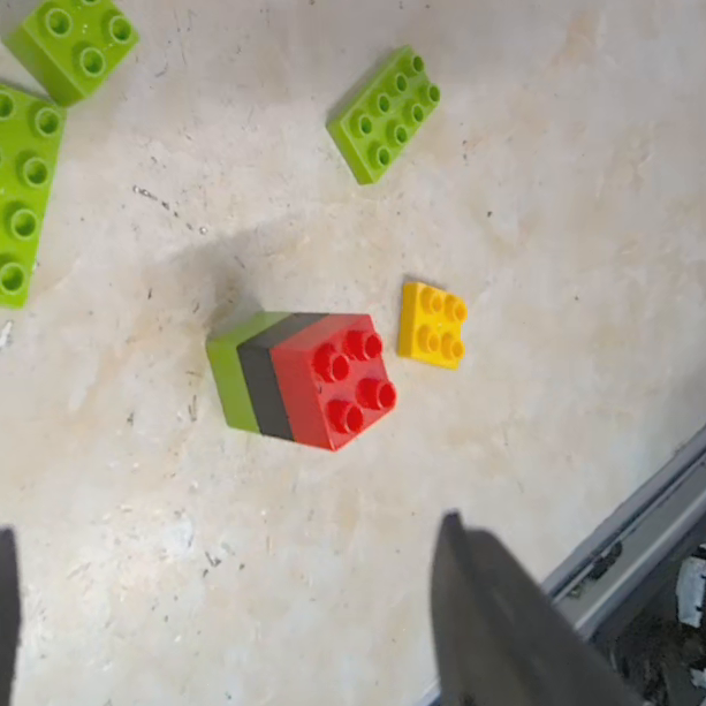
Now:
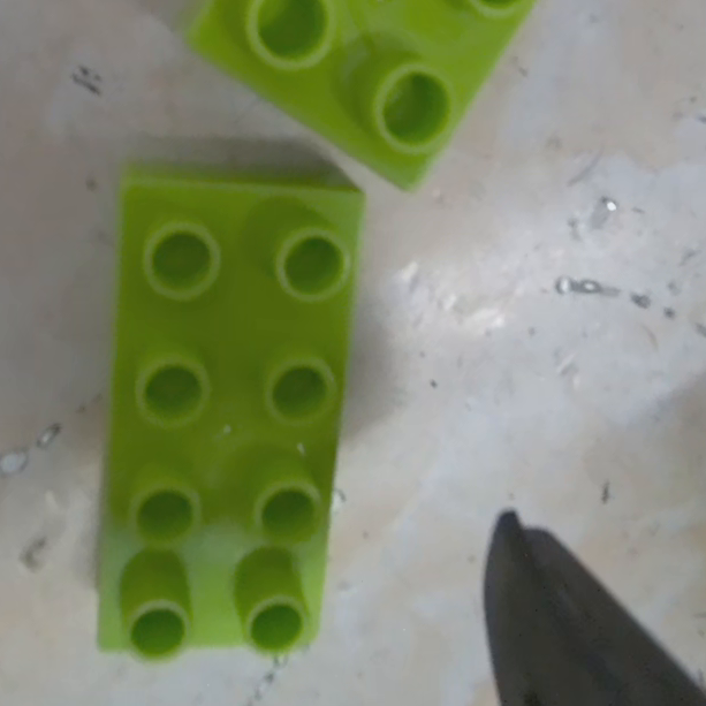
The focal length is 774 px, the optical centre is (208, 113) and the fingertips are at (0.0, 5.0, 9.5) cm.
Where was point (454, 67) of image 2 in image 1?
[105, 53]
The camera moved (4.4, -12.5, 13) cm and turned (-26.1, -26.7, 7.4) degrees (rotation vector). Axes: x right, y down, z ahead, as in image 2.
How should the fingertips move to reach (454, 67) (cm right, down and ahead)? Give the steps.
Same point in image 1: (105, 53)
Lens distortion: small
Without the rotation = (105, 53) rotated by (26.1, 26.7, -7.4) degrees = (460, -373)
Shift in y = -373 − 67 = -440 px
Pixels from centre = -373 − 113 = -486 px
Depth = (focal length × move down − pixels from centre × move ahead) / shift = (774 × (-12.5) − (-486) × 13) / (-440) = (-9675 − (-6318)) / (-440) = -3357 / (-440) = 7.6 cm
Right of the camera = (x − centre x) × depth / focal length = (454 − 208) × 7.6 / 774 = 2.4 cm
Down from the camera = (y − centre y) × depth / focal length = (67 − 113) × 7.6 / 774 = -0.5 cm
From the fingertips = (right, down, depth) − fingertips = (2.4, -0.5, 7.6) − (0.0, 5.0, 9.5) = (2.4, -5.5, -1.9) cm
Between the fingers? no
